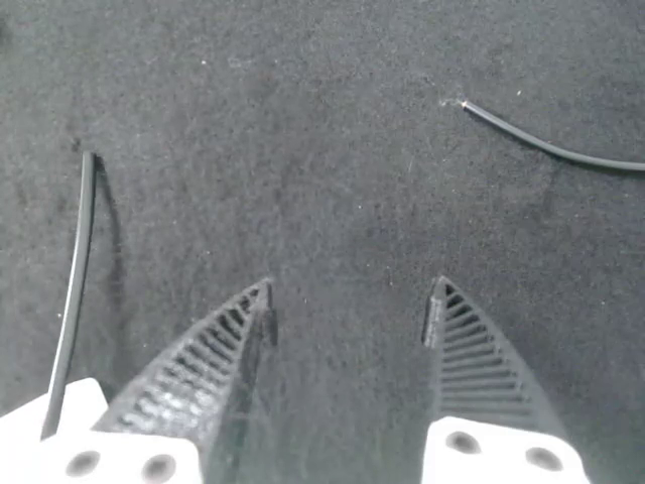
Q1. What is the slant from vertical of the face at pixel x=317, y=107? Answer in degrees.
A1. ~90°

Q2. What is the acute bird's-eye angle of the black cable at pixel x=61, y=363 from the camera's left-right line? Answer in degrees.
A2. ~87°

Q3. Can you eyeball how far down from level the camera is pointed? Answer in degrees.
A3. ~77°

